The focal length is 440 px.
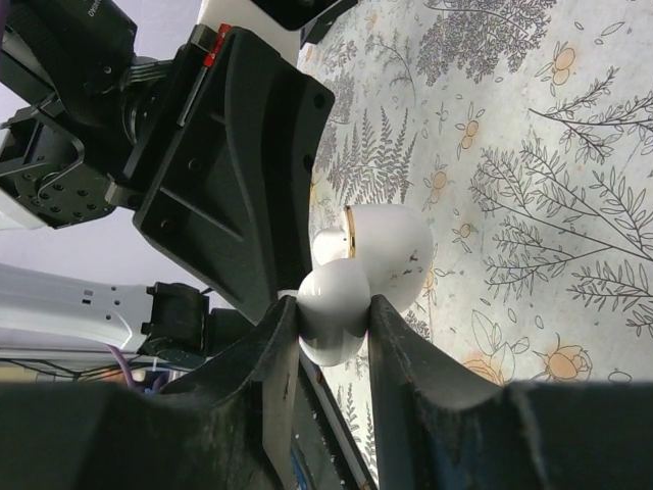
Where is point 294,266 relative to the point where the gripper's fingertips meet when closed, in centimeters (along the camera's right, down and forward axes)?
(-1.6, -1.1, 3.8)

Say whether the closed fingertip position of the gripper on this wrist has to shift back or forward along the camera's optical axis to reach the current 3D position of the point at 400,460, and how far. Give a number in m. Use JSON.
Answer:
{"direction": "back", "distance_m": 0.081}

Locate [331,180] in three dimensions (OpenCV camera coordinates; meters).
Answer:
(0.005, -0.064, 0.436)

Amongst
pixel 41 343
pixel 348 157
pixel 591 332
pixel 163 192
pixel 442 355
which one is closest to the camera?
pixel 442 355

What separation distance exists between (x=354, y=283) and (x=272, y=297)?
5.0cm

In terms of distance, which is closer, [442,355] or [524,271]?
[442,355]

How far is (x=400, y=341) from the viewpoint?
10.0 centimetres

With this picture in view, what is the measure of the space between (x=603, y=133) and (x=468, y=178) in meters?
0.079

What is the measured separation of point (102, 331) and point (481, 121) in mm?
421

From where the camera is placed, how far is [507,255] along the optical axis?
211mm

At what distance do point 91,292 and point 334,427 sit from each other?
29.1 cm

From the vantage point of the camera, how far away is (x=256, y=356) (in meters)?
0.092

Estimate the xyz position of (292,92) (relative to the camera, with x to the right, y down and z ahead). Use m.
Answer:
(-0.016, -0.074, 0.214)

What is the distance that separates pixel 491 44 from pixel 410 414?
24.1cm

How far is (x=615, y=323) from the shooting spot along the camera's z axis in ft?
0.517

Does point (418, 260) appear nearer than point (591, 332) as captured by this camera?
Yes

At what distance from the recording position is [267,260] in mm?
171

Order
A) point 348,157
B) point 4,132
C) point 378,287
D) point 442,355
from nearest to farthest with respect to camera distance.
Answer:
point 442,355
point 378,287
point 4,132
point 348,157

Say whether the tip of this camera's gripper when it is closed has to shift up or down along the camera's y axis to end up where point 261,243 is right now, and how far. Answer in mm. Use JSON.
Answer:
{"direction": "up", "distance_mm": 21}

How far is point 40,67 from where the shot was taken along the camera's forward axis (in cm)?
22.4

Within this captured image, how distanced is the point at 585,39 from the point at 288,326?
178mm

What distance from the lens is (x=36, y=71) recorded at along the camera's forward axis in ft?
0.748

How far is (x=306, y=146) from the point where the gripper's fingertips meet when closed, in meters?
0.093

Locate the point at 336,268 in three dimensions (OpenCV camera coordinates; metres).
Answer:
(0.003, 0.007, 0.127)

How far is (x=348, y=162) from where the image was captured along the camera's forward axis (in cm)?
40.2

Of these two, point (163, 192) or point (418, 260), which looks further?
point (163, 192)

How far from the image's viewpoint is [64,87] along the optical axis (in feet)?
0.748
